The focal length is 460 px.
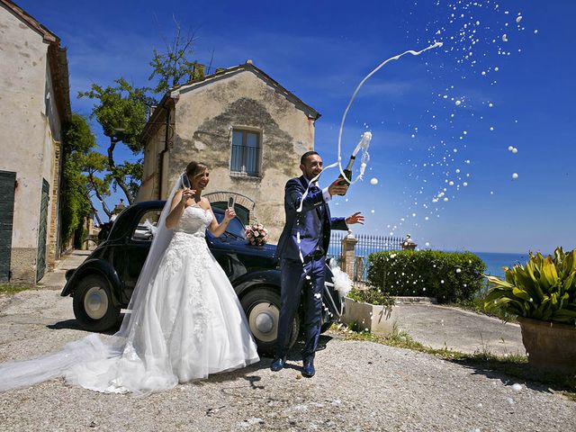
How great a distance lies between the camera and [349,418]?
363 centimetres

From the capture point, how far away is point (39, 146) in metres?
11.8

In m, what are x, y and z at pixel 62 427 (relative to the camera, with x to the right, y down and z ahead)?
(-1.63, 1.54, 3.32)

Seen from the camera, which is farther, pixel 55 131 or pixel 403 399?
pixel 55 131

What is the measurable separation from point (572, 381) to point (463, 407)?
5.45 ft

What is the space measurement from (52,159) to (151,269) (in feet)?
38.9

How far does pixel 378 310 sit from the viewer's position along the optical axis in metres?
7.25

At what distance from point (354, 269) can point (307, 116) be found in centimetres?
675

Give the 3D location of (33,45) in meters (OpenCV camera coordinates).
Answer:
(-6.59, -4.42, 11.88)

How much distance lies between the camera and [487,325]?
30.9 ft

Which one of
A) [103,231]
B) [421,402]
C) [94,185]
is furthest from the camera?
[94,185]

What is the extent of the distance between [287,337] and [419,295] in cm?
954

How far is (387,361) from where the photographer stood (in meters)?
5.42

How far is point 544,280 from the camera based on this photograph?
17.4 ft

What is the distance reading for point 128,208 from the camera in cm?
662

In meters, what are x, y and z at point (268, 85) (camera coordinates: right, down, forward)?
(-0.78, -5.31, 18.59)

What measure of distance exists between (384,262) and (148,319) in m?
10.9

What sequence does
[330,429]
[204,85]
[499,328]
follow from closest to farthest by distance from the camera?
[330,429], [499,328], [204,85]

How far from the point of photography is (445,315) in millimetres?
10625

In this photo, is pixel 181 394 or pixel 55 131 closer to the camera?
pixel 181 394

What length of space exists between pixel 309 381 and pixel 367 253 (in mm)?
12455

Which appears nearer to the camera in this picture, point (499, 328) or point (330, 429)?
point (330, 429)

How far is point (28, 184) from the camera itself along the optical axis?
11.6 m
